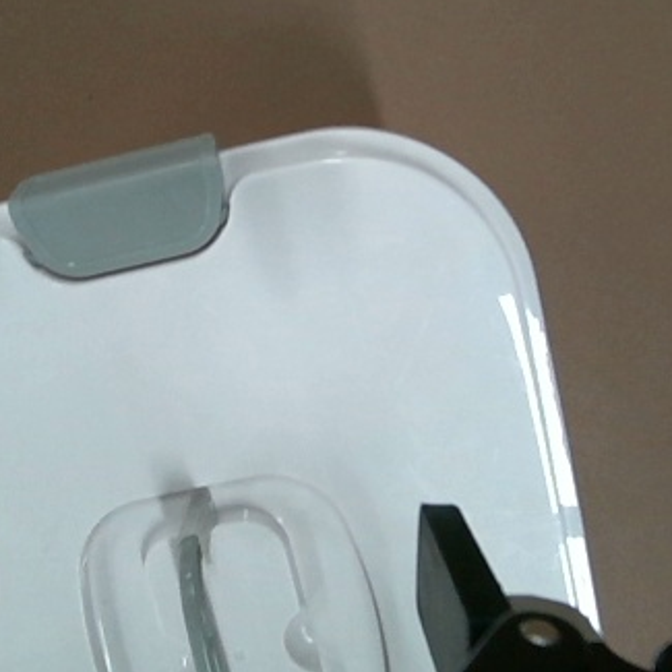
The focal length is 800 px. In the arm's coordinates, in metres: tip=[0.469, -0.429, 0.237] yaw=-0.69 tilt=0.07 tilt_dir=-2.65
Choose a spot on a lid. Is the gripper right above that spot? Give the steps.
Lid: at (203, 439)
Going straight down, the gripper lands at: (229, 406)
Offset right in the image ≈ -0.009 m
Offset up in the image ≈ -0.011 m
Image right, in the arm's axes = (cos(yaw), sin(yaw)) = (cos(-0.69), sin(-0.69)) = (0.771, -0.637)
Image up, in the arm's axes = (-sin(yaw), cos(yaw)) = (0.637, 0.771)
Move = offset right × image right + offset up × image up = -0.009 × (0.771, -0.637) + (-0.011) × (0.637, 0.771) = (-0.014, -0.003) m
New position = tip + move = (0.469, -0.429) + (-0.014, -0.003) = (0.455, -0.432) m
Length of the move = √((-0.014)² + (-0.003)²) = 0.014 m
Lined up (within 0.02 m)? 0.014 < 0.02, so yes
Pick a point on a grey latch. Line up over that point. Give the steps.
Grey latch: at (149, 205)
Going straight down, the gripper lands at: (229, 406)
Offset right in the image ≈ -0.022 m
Offset up in the image ≈ 0.064 m
Image right, in the arm's axes = (cos(yaw), sin(yaw)) = (cos(-0.69), sin(-0.69)) = (0.771, -0.637)
Image up, in the arm's axes = (-sin(yaw), cos(yaw)) = (0.637, 0.771)
Move = offset right × image right + offset up × image up = -0.022 × (0.771, -0.637) + 0.064 × (0.637, 0.771) = (0.024, 0.063) m
New position = tip + move = (0.469, -0.429) + (0.024, 0.063) = (0.493, -0.366) m
Length of the move = √(0.024² + 0.063²) = 0.067 m
Lined up to begin with (within 0.02 m)? 0.067 ≥ 0.02, so no
